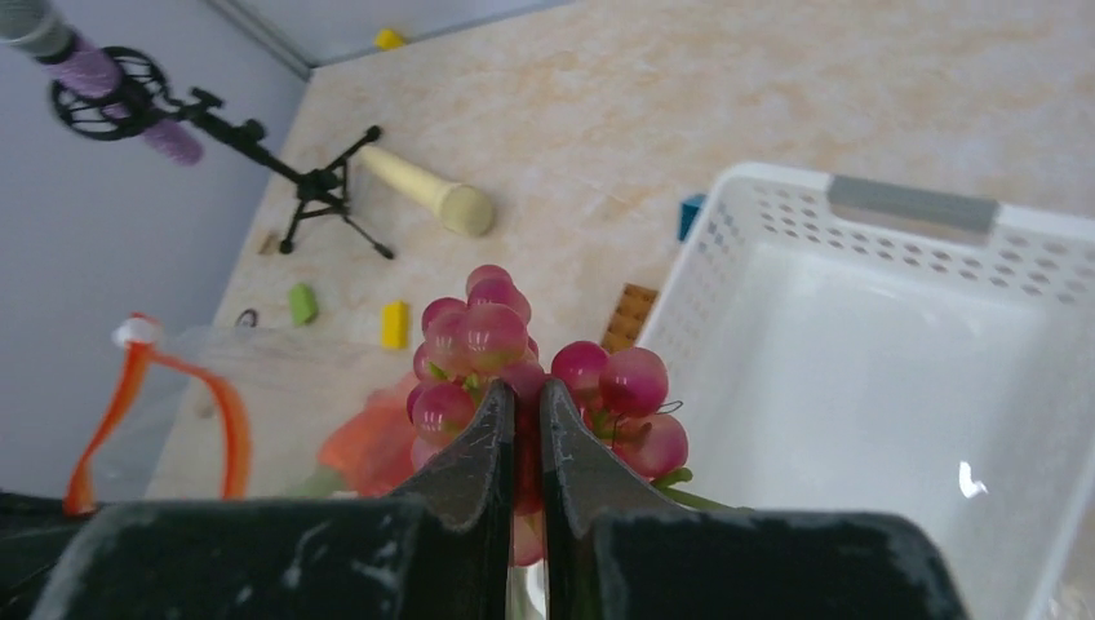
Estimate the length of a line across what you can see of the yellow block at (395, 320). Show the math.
Real size ~ 4.8 cm
Endpoints: (395, 301), (395, 348)
Apparent size = 348 - 301 = 47 px
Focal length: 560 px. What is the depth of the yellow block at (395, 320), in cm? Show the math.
Distance from the camera = focal length * real size / apparent size = 560 * 4.8 / 47 = 57.2 cm
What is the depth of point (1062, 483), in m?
0.253
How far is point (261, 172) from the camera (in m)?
0.853
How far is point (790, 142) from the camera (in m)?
0.429
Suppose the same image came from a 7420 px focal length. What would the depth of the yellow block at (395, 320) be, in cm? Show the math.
Distance from the camera = focal length * real size / apparent size = 7420 * 4.8 / 47 = 757.8 cm
